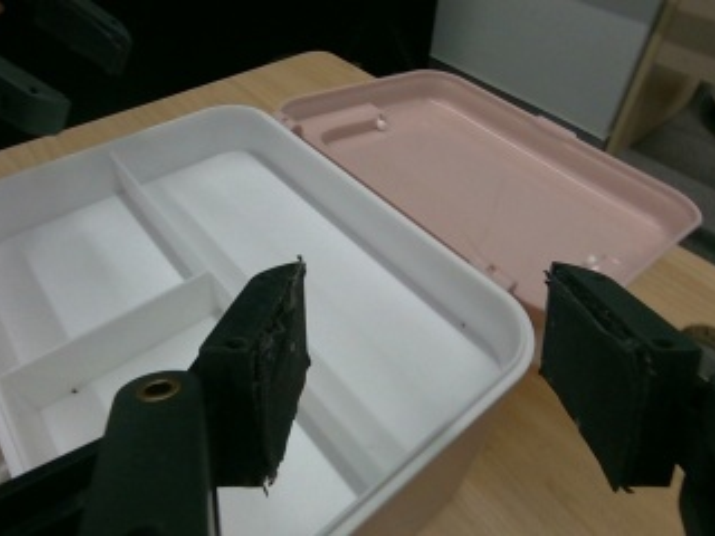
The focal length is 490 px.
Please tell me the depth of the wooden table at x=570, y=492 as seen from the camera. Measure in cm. 25.1cm.
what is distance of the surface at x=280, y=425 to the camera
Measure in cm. 8.0cm.
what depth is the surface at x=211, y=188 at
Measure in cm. 25.9cm.
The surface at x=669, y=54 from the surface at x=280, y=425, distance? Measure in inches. 58.7in.
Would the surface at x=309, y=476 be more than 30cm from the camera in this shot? No.
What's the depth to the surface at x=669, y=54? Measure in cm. 119.1cm.
